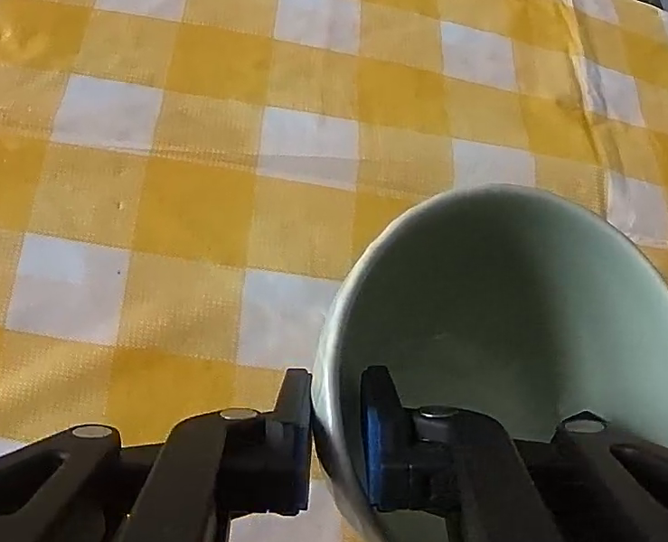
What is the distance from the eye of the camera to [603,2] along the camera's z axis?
280 millimetres

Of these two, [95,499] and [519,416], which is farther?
[519,416]

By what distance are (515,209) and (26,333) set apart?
0.13 metres

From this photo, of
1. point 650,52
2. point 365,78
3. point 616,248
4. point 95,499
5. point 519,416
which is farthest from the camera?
point 650,52

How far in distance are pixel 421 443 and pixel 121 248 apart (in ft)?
0.35

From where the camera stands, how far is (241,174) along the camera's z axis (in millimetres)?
197

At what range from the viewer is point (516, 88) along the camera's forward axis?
0.24 m

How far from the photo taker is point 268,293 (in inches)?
7.33

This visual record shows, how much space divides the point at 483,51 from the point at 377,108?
0.06 meters

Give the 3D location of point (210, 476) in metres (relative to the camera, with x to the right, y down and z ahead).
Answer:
(-0.016, 0.027, 0.086)

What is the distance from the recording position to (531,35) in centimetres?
25.6

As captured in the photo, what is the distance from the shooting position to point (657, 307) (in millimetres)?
155

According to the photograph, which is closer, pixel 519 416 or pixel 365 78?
pixel 519 416

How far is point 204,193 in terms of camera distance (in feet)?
0.63

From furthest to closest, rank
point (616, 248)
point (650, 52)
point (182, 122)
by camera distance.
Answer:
1. point (650, 52)
2. point (182, 122)
3. point (616, 248)

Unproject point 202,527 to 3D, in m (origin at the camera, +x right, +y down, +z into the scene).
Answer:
(-0.015, 0.029, 0.073)

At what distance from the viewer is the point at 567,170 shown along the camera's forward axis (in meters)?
0.23

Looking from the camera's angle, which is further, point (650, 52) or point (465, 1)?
point (650, 52)

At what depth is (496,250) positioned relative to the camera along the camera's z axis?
0.16 metres

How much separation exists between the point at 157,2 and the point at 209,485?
0.596ft

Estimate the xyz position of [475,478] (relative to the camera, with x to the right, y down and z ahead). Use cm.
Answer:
(1.9, 2.8, 8.6)

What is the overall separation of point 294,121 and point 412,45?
6.0 centimetres

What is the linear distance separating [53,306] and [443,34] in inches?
6.66
